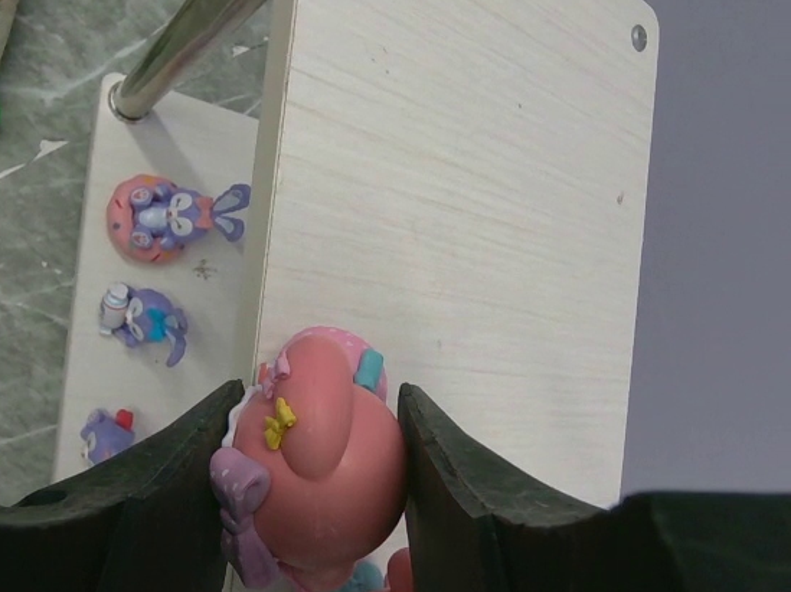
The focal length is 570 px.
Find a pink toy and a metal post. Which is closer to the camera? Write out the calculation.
Pink toy: at (309, 468), depth: about 11.0 cm
Metal post: at (216, 7), depth: about 26.0 cm
Compare the depths: 11.0 < 26.0
Answer: pink toy
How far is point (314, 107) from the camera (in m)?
0.166
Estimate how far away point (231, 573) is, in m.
0.155
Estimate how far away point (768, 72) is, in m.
0.335
